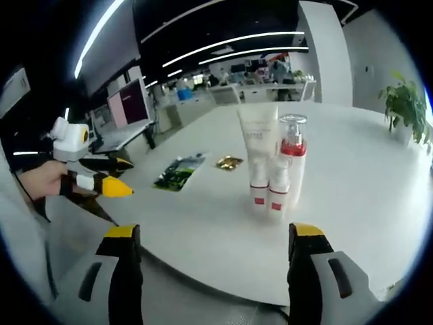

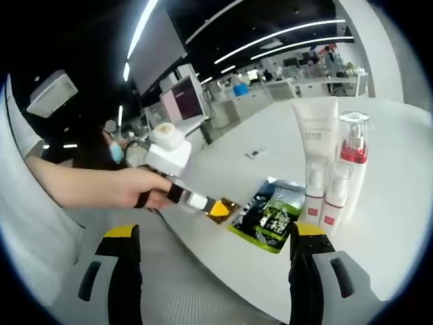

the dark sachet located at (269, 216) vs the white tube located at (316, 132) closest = The white tube.
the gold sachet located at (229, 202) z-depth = 0.319 meters.
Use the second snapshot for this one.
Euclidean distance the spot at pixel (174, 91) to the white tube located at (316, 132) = 0.782 meters.
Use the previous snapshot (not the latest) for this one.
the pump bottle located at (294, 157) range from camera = 0.174 meters.
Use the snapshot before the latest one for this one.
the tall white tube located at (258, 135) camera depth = 0.195 meters.
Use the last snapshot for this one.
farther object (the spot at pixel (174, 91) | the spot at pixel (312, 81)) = The spot at pixel (312, 81).
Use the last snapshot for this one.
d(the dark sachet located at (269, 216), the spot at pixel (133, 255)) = 0.232 meters.
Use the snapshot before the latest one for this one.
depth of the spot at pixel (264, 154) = 0.194 meters.
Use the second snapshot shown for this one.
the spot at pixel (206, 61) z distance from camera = 3.754 meters.
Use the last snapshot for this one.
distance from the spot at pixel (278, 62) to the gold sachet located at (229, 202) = 4.908 meters.
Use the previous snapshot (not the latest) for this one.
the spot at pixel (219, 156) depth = 0.464 meters.
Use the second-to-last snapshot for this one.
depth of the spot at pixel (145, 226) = 0.279 meters.
